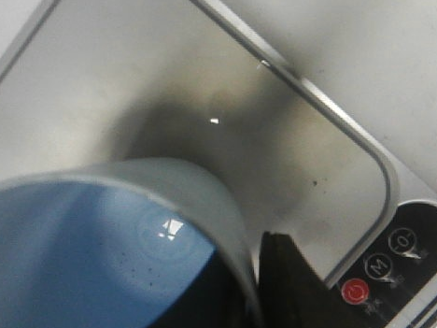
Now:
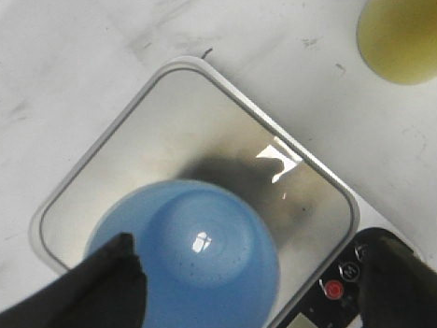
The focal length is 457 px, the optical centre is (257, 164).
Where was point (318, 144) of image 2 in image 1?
[333, 78]
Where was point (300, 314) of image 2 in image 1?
hidden
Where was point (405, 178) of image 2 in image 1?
out of view
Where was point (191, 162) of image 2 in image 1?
[139, 111]
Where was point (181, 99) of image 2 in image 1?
[116, 7]
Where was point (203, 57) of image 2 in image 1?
out of view
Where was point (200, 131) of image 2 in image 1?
[149, 60]
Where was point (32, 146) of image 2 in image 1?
out of view
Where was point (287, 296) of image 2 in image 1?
hidden
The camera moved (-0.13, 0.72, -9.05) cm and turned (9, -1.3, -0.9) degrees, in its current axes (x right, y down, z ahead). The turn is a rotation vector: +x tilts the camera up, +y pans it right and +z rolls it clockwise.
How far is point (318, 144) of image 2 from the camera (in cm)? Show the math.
Same point in image 1: (333, 78)
Lens distortion: small
Corrected for the turn = (333, 78) rotated by (-9, 1.3, 0.9) degrees = (343, 152)
Disparity in x = 343 - 318 = 25 px
Pixels from centre = 343 - 257 = 86 px
Depth = (focal length * move right - pixels from centre * move ahead) / disparity = (457 * (-0.13) - 86 * (-9.05)) / 25 = (-59.41 - (-778.3)) / 25 = 718.89 / 25 = 28.8 cm
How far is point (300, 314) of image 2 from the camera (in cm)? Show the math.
Same point in image 1: hidden, so can't triangulate
Depth by eye: about 26.9 cm
